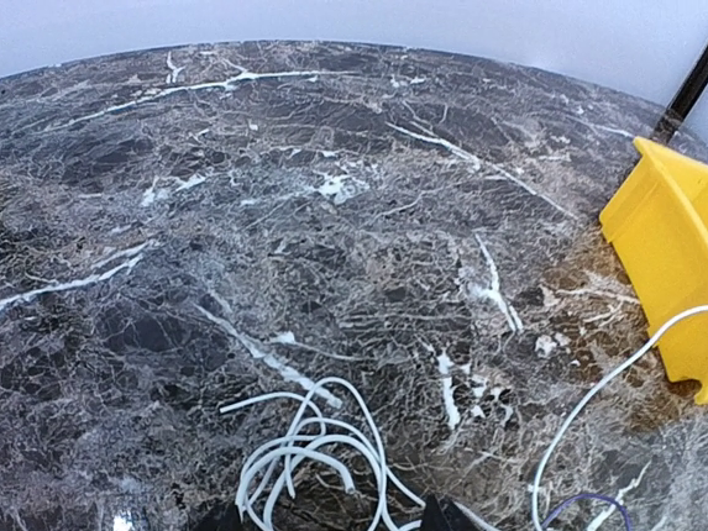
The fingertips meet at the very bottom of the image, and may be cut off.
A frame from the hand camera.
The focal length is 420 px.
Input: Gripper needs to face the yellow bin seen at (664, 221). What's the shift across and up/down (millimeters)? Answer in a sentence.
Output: Aligning the claw with the yellow bin in the tool frame takes 224mm right and 46mm up.
